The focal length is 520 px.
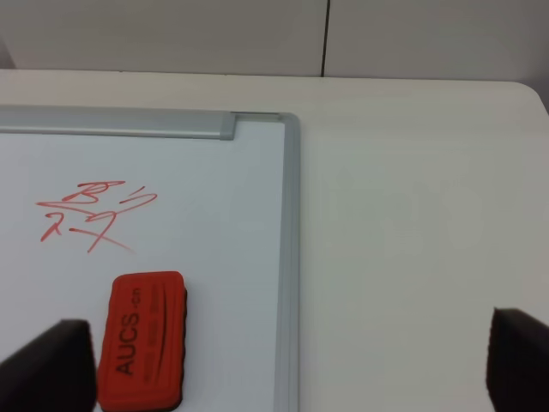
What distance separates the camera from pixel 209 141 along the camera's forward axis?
57.2cm

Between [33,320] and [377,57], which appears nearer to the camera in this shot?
[33,320]

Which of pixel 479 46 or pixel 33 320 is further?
pixel 479 46

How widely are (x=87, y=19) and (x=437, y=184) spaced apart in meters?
0.440

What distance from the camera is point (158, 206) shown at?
0.509m

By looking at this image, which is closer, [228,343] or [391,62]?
[228,343]

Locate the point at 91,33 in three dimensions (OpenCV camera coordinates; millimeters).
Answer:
(-221, -207, 629)

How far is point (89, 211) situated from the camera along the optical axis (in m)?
0.503

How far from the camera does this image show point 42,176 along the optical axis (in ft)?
1.744

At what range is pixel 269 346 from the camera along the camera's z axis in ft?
1.352

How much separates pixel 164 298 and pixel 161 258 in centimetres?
6.3

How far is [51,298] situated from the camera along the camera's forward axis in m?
0.440

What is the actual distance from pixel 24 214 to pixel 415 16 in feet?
1.553

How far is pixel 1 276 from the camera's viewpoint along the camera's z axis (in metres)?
0.453

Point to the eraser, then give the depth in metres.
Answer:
[141, 339], 0.389 metres

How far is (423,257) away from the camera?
47.8 centimetres

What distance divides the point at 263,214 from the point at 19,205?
23.4 centimetres

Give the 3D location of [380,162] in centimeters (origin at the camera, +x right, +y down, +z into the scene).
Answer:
(11.2, -4.8, 56.2)
